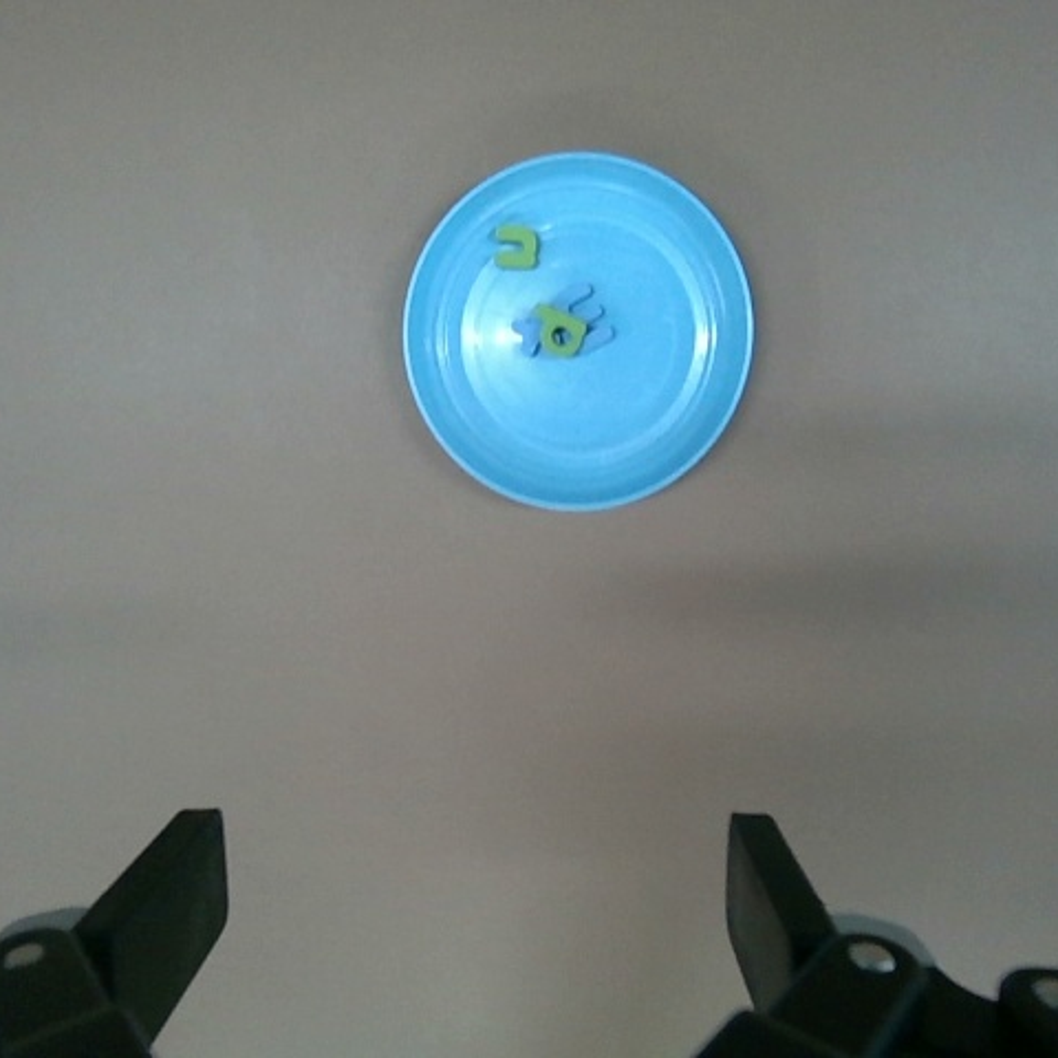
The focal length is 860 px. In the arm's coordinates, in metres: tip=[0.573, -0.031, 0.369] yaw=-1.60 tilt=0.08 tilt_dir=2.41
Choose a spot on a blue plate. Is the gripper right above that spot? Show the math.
Blue plate: at (578, 307)
Spot straight below the gripper: (545, 547)
Offset right in the picture ≈ 0.023 m
Offset up in the picture ≈ 0.144 m
Picture right, in the arm's axes = (cos(yaw), sin(yaw)) = (cos(-1.60), sin(-1.60)) = (-0.029, -1.000)
Picture up, in the arm's axes = (-sin(yaw), cos(yaw)) = (1.000, -0.029)
Move = offset right × picture right + offset up × picture up = 0.023 × (-0.029, -1.000) + 0.144 × (1.000, -0.029) = (0.143, -0.027) m
Target = tip + move = (0.573, -0.031) + (0.143, -0.027) = (0.716, -0.058) m
Length of the move = √(0.143² + (-0.027)²) = 0.146 m
Lined up (within 0.02 m)? 0.146 ≥ 0.02, so no
